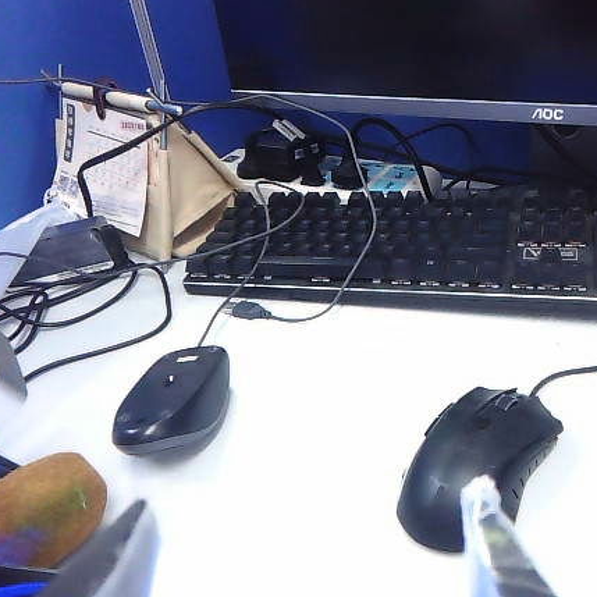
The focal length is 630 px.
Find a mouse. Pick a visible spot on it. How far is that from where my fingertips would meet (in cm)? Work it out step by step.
Where the fingertips would meet: at (310, 508), depth ≈ 9.6 cm
Mouse: at (496, 434), depth ≈ 36.1 cm
Forward = object depth - fingertip depth = 36.1 - 9.6 = 26.5 cm
Right of the fingertips ≈ 8.1 cm
Down from the fingertips ≈ 6.1 cm
Total distance = √(forward² + right² + down²) = √(26.5² + 8.1² + 6.1²) = 28.4 cm
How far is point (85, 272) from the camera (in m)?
0.613
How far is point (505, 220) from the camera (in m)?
0.553
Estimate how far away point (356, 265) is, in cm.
52.3
